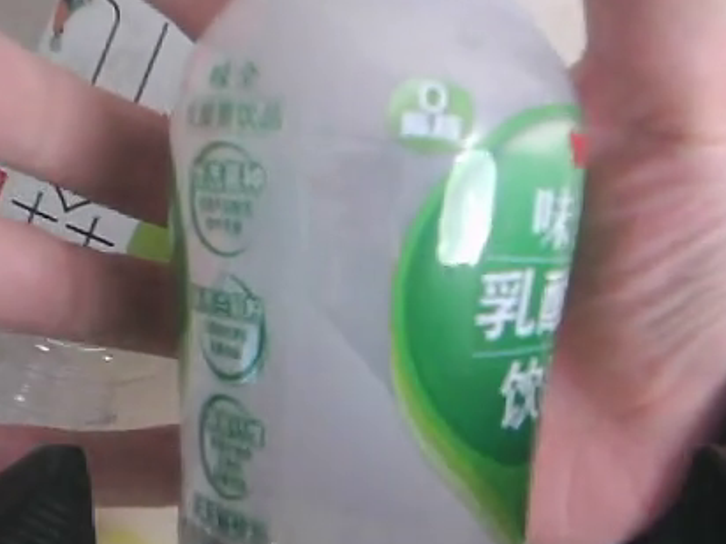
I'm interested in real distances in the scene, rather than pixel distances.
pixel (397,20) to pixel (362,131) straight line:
1.3 cm.
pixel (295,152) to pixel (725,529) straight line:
6.5 cm.
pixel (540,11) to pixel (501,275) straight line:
19.4 cm.
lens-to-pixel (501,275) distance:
9.4 cm.
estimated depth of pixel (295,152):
9.0 cm.
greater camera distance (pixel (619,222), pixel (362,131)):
Pixel (619,222).
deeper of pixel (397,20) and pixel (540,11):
Pixel (540,11).
